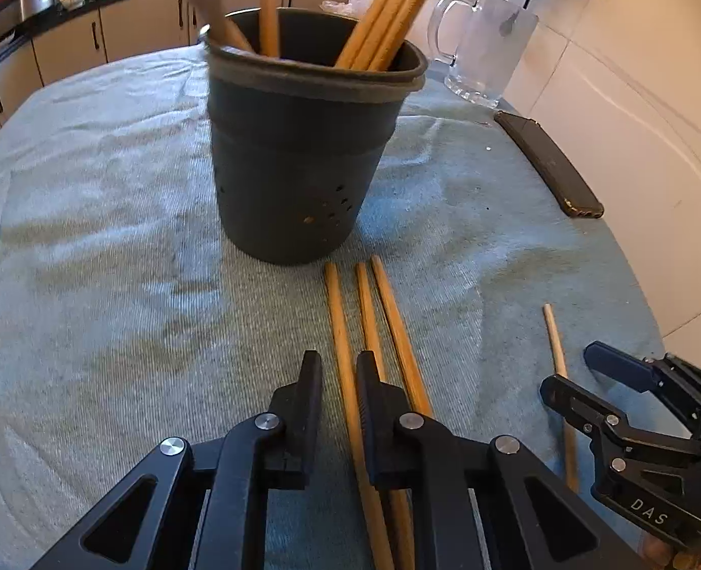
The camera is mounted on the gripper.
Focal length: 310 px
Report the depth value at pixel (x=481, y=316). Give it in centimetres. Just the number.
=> 16.2
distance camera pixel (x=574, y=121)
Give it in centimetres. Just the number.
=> 36.5
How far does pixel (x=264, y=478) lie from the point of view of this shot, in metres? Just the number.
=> 0.064
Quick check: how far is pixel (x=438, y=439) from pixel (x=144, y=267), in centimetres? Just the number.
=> 14.8
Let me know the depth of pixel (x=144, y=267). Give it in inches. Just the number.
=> 5.2
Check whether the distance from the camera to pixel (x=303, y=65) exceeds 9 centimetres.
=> No
